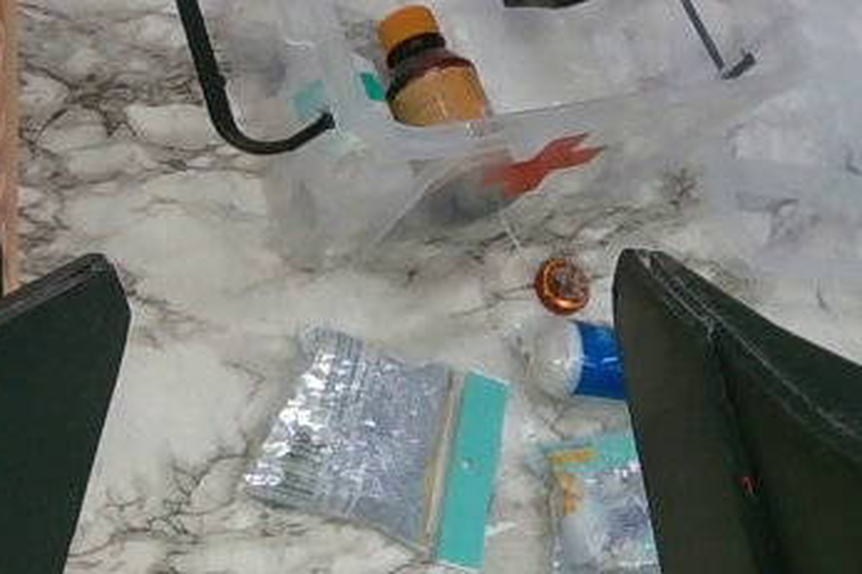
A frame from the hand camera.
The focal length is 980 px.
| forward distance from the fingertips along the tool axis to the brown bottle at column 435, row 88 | 21.5 centimetres |
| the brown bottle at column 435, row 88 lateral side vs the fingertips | right |
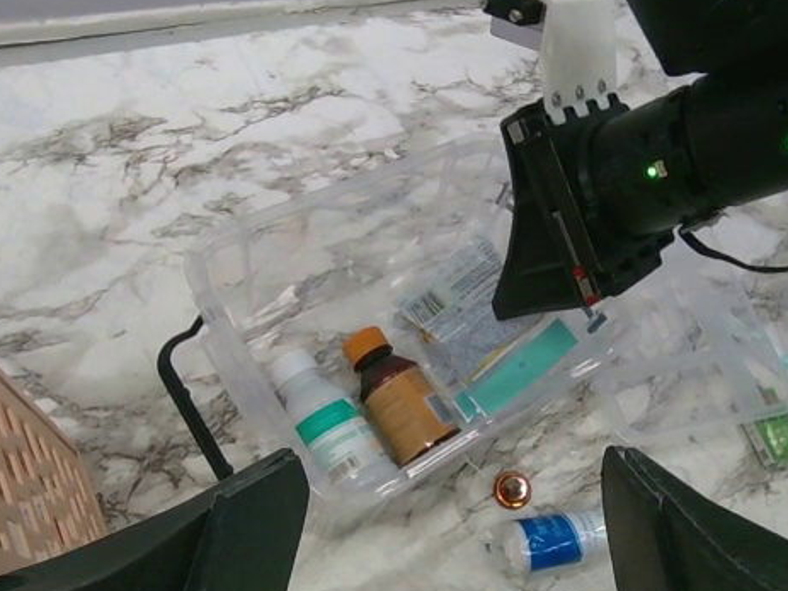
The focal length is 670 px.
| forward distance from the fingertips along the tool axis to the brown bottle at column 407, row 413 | 16.8 centimetres |
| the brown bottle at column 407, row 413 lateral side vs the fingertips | left |
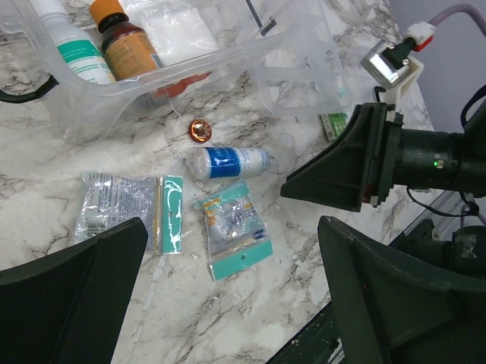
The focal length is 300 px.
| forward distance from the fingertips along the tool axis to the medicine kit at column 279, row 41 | 17.9 centimetres |
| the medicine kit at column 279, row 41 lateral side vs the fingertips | right |
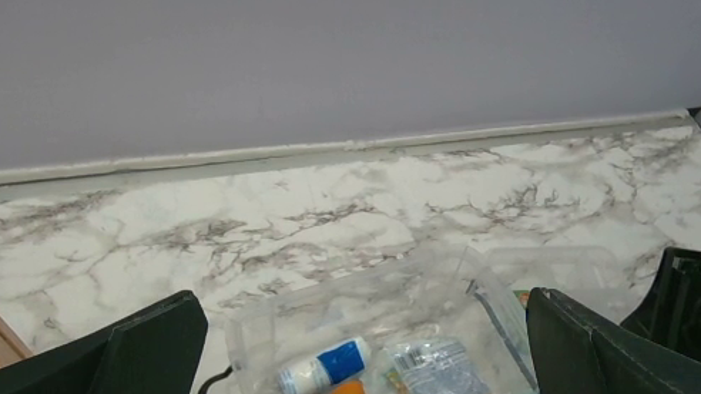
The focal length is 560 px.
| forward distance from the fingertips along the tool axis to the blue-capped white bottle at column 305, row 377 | 12.8 centimetres |
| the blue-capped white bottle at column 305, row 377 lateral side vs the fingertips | left |
